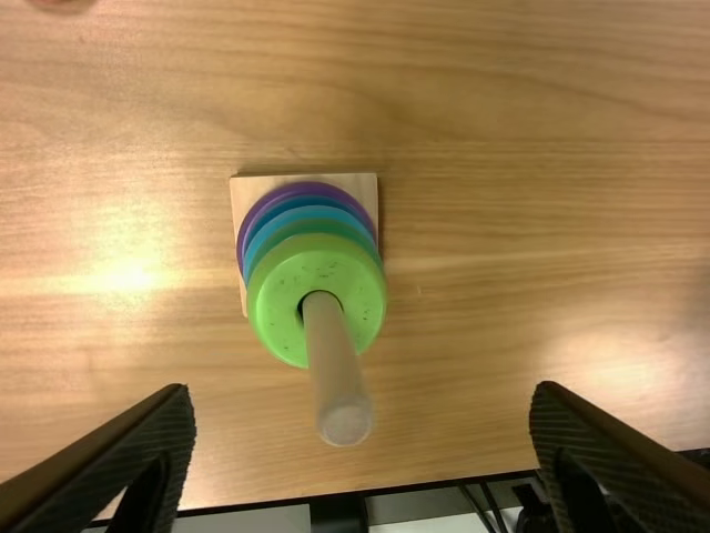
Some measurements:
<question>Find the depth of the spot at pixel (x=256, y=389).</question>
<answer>I'd say 29.8 centimetres.</answer>
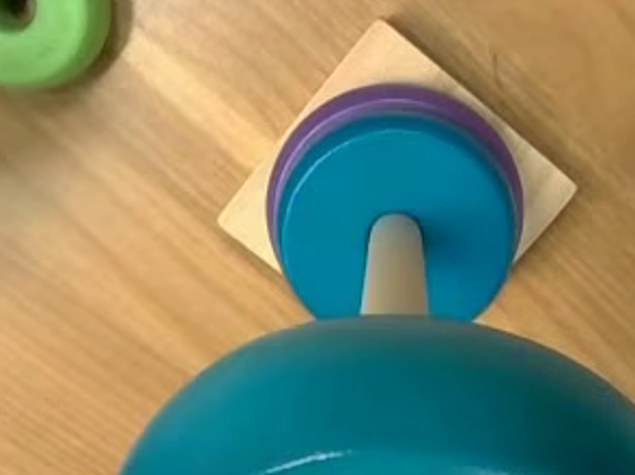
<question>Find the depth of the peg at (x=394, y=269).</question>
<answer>I'd say 18.2 centimetres.</answer>
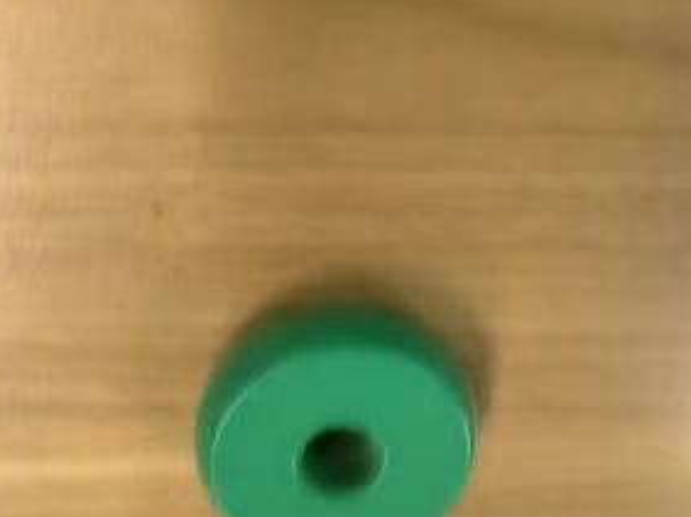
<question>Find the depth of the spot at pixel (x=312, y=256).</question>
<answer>I'd say 19.9 centimetres.</answer>
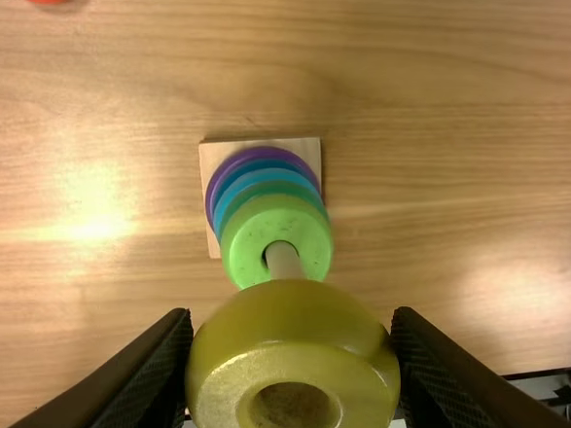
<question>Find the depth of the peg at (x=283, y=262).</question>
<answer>I'd say 15.8 centimetres.</answer>
